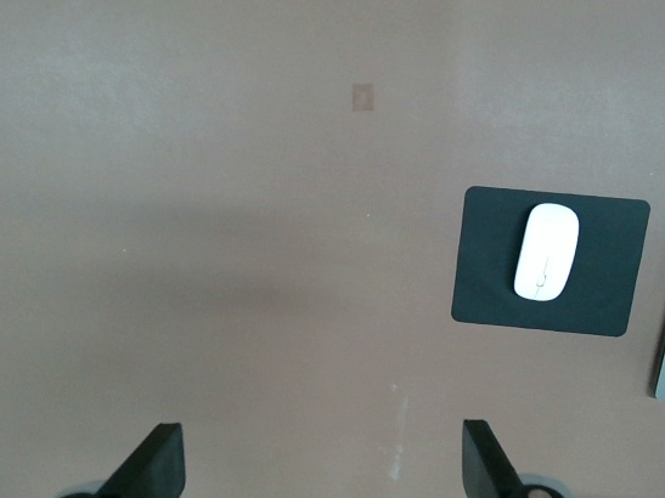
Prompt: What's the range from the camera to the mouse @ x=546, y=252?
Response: 51.9cm.

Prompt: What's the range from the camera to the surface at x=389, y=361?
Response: 58.0cm.

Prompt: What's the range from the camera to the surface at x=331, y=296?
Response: 57.4cm.

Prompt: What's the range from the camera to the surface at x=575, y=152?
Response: 50.9cm.

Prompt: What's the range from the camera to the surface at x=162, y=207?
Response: 58.1cm.

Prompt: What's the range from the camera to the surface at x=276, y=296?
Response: 58.3cm.

